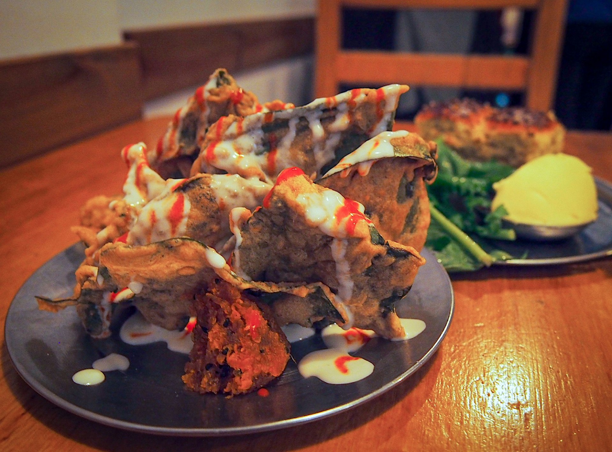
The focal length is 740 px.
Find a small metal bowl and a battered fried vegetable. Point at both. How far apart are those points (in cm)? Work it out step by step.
Small metal bowl: pixel (543, 230), depth ≈ 44.7 cm
Battered fried vegetable: pixel (297, 134), depth ≈ 34.8 cm
Offset across the image ≈ 15.4 cm
Depth offset = 44.7 - 34.8 = 9.9 cm
Total distance = √(offset across the image² + depth offset²) = √(15.4² + 9.9²) = 18.3 cm
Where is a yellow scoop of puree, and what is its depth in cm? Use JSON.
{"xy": [549, 192], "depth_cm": 45.6}
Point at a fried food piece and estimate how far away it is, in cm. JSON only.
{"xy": [178, 286], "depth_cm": 32.3}
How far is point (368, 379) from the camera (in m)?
0.305
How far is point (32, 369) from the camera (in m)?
0.309
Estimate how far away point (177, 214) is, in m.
0.330
